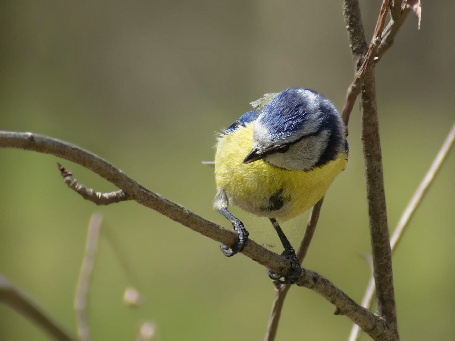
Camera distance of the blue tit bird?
approximately 27.8 centimeters
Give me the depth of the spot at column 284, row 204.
approximately 28.0 centimeters
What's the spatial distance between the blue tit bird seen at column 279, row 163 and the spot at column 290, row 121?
approximately 1.6 centimeters
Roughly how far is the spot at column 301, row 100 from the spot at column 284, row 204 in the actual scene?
approximately 4.0 centimeters
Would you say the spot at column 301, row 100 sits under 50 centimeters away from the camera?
yes
